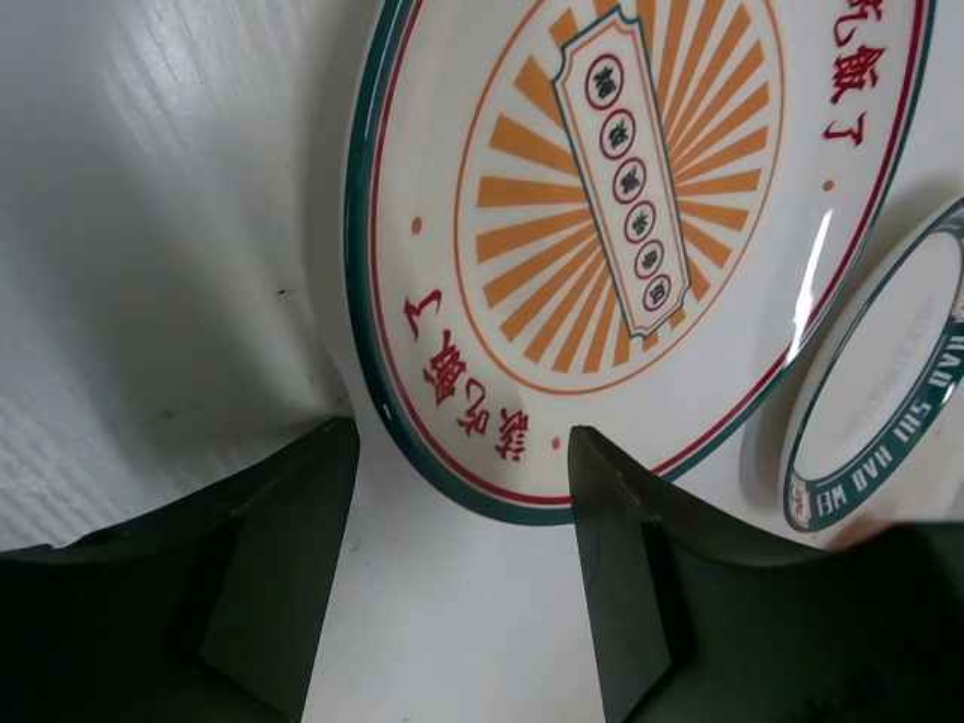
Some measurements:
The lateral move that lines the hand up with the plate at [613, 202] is 4 centimeters right.
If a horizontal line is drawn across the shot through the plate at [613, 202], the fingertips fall below it.
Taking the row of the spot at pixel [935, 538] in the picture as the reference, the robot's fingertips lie above it.
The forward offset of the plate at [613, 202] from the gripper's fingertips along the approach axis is 5 centimeters.
